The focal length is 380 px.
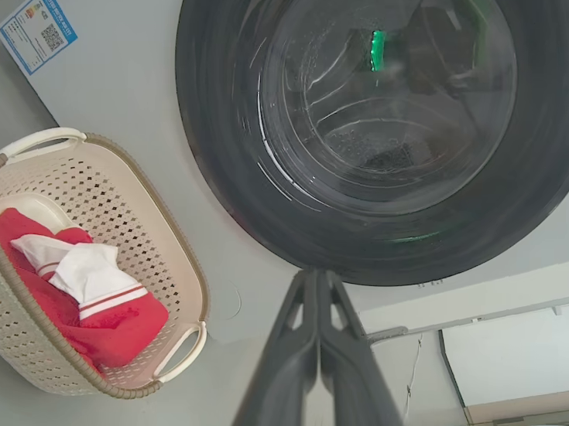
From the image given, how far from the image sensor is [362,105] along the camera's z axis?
19.26 inches

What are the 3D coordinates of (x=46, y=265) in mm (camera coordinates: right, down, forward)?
(-240, 54, 394)

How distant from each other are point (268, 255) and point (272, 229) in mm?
96

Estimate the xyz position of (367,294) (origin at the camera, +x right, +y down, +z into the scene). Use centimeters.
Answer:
(12.0, 11.6, 53.1)

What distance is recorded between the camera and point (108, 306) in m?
0.42

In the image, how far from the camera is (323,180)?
514 mm

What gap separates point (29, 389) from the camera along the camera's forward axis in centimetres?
45.5

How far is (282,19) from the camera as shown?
454mm

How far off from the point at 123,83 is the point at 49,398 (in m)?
0.41

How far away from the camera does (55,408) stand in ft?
1.56

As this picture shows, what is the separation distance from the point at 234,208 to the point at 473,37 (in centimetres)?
34.5

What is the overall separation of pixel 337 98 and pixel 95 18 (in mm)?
311

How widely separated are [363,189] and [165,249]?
0.28 metres

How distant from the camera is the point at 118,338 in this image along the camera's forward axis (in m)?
0.42

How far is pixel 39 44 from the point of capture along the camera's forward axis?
516 millimetres

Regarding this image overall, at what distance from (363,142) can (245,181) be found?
0.535 ft

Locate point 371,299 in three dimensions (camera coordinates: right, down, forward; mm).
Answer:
(128, 125, 533)

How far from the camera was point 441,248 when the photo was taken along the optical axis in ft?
1.49
